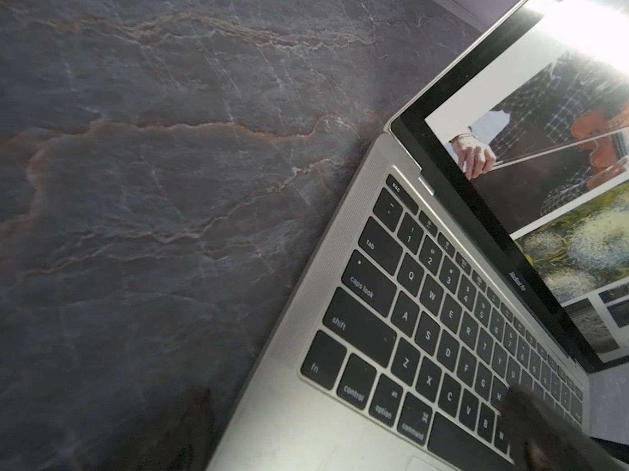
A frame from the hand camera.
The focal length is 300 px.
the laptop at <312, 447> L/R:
Left.
